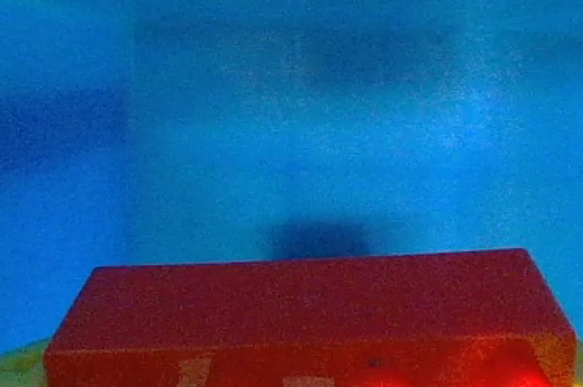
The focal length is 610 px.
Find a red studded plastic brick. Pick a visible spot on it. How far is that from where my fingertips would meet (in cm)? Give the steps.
Where the fingertips would meet: pixel (314, 367), depth ≈ 9.3 cm
Red studded plastic brick: pixel (385, 383), depth ≈ 7.0 cm
Forward = object depth − fingertip depth = 7.0 − 9.3 = -2.3 cm
Right of the fingertips ≈ 0.8 cm
Down from the fingertips ≈ -0.7 cm
Straight-line distance = √(forward² + right² + down²) = √((-2.3)² + 0.8² + (-0.7)²) = 2.5 cm
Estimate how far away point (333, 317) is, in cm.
7.6
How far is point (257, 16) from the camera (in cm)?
13.8
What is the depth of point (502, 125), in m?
0.145
